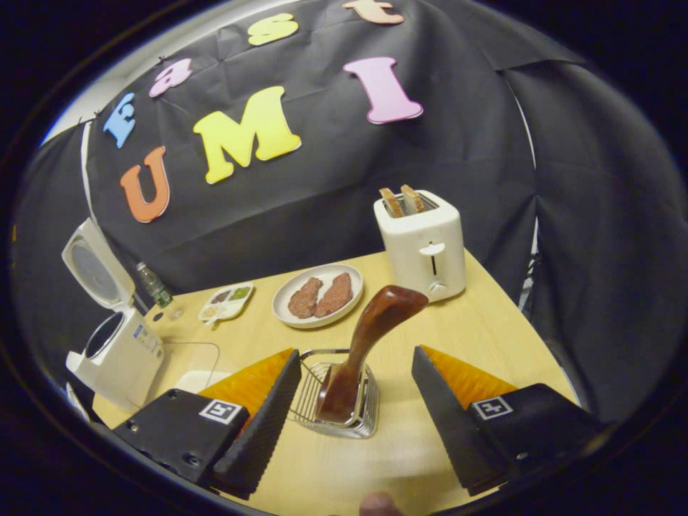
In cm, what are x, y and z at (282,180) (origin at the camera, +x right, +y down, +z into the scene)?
(-19.0, -27.0, 65.6)

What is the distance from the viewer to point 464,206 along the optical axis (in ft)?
2.069

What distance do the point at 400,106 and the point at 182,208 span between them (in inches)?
33.03

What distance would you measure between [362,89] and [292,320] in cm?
74.2

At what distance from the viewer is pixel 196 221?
70.5cm

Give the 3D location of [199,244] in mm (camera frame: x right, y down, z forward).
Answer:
(-540, -62, 735)

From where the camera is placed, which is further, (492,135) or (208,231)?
(208,231)

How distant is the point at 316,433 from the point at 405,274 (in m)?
0.294

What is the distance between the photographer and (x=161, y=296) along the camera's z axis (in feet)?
1.742

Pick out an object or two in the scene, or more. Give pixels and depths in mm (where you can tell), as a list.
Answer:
- chopstick holder [370, 408]: 192 mm
- wooden spoon [366, 343]
- plate [318, 295]: 501 mm
- small divided dish [226, 302]: 573 mm
- toaster [421, 243]: 314 mm
- table [491, 322]: 282 mm

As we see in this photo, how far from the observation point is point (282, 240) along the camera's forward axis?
73.3cm

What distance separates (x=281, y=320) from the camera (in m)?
0.420

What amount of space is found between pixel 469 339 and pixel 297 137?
2.337 ft

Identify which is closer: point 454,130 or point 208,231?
point 454,130

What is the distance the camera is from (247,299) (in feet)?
1.884

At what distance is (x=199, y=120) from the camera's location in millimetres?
554

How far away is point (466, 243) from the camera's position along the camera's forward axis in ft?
2.230

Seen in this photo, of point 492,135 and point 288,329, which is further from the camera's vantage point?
point 492,135
